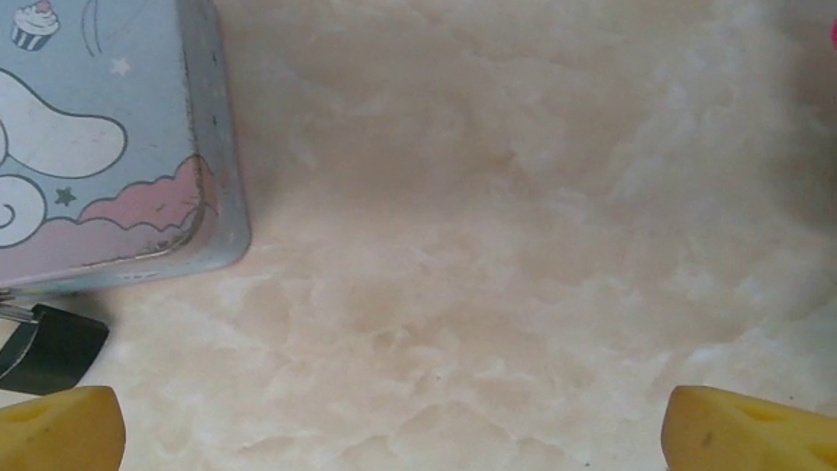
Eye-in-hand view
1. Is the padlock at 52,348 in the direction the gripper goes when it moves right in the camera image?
no
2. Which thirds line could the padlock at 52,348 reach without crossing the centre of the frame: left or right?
left
